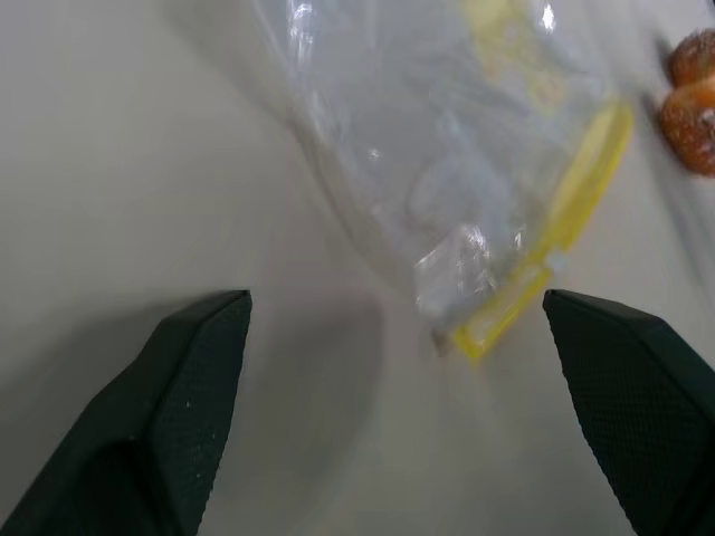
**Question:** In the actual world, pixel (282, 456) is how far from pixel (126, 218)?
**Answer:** 59 millimetres

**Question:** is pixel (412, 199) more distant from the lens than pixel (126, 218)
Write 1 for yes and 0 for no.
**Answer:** 1

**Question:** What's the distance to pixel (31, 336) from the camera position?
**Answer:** 76 millimetres

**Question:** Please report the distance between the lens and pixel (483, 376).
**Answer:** 133 millimetres

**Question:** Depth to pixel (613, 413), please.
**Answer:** 75 millimetres

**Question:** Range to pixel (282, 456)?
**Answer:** 93 millimetres

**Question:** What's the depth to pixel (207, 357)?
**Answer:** 72 millimetres

